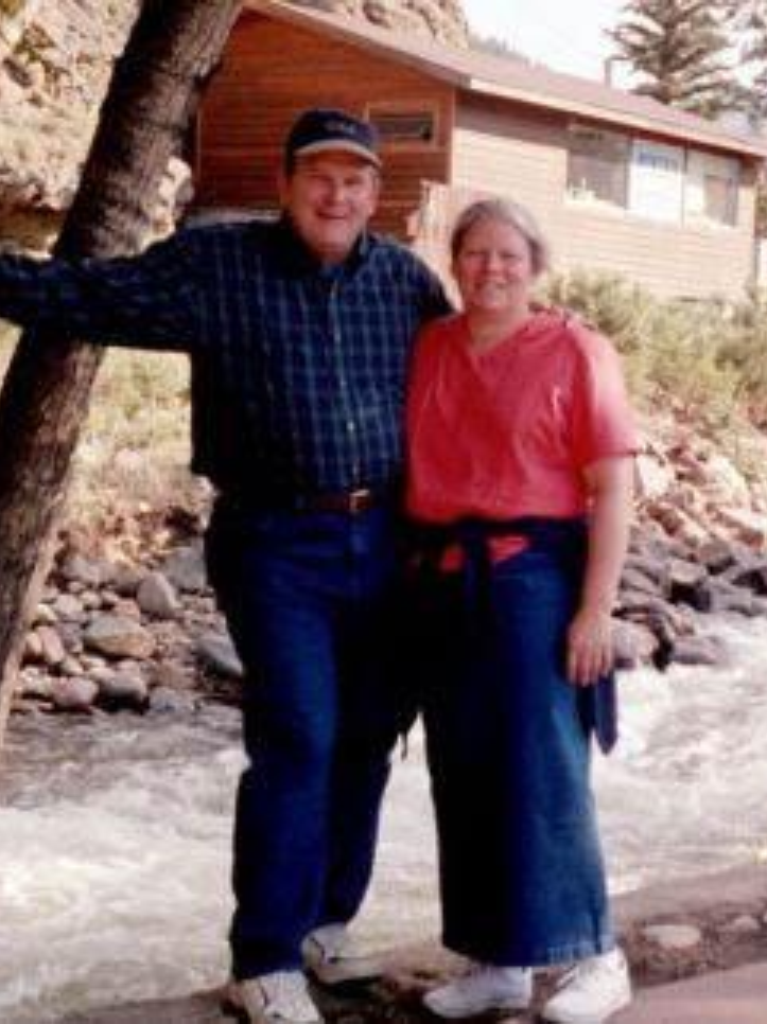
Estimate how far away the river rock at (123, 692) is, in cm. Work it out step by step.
Opposite edges: (97, 689), (150, 689)
Real size ≈ 30.6 cm
Size in the image = 150 - 97 = 53 px
Focal length ≈ 1970 px
Depth = focal length * real size / size in the image = 1970 * 30.6 / 53 = 1137.4 cm
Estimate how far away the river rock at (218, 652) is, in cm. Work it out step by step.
Opposite edges: (195, 655), (238, 655)
Real size ≈ 25.8 cm
Size in the image = 238 - 195 = 43 px
Depth = focal length * real size / size in the image = 1970 * 25.8 / 43 = 1182.0 cm
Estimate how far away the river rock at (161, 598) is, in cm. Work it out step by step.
Opposite edges: (159, 572), (159, 619)
Real size ≈ 29.9 cm
Size in the image = 619 - 572 = 47 px
Depth = focal length * real size / size in the image = 1970 * 29.9 / 47 = 1253.3 cm
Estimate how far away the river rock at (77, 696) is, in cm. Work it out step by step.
Opposite edges: (49, 694), (98, 694)
Real size ≈ 27.4 cm
Size in the image = 98 - 49 = 49 px
Depth = focal length * real size / size in the image = 1970 * 27.4 / 49 = 1101.6 cm
